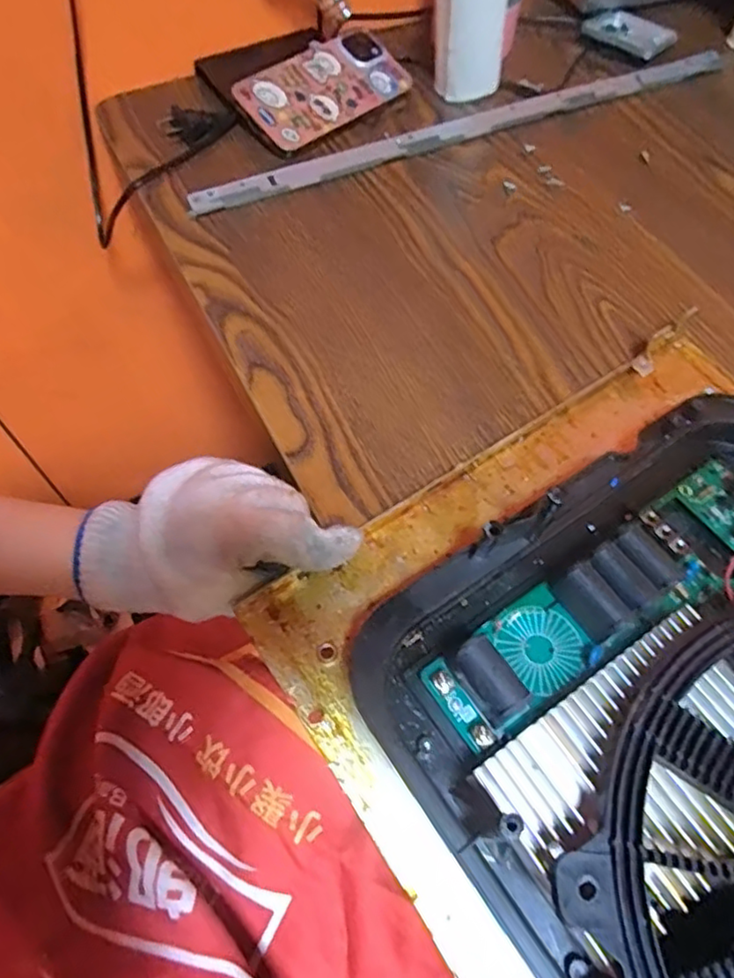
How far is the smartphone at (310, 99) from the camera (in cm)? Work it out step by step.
Edges: (253, 124), (389, 51)
True size parallel to the image plane: about 12.2 cm
Apparent size = sqrt((389 - 253)^2 + (124 - 51)^2) = 154 px
Focal length: about 630 px
Depth = focal length * true size / apparent size = 630 * 12.2 / 154 = 49.9 cm
